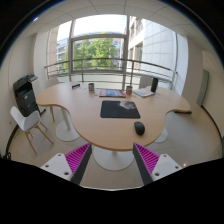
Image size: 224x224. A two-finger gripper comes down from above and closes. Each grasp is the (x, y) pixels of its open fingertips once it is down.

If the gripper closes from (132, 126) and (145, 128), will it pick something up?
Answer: Yes

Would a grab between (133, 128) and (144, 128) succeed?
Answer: Yes

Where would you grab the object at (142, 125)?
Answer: [[133, 129], [145, 130]]

